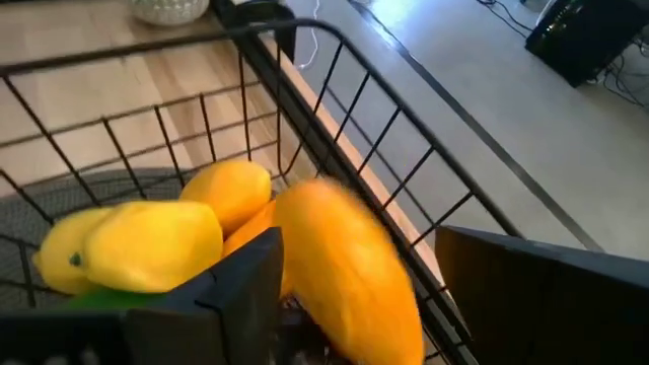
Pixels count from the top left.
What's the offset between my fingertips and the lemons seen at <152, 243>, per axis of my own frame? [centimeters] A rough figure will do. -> left 9, down 2, forward 4
